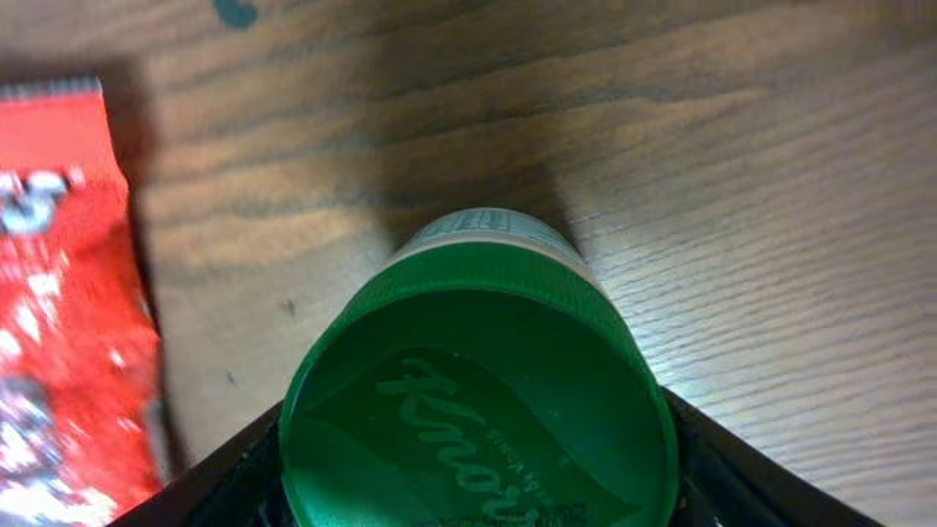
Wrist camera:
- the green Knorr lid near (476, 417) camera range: 8 centimeters.
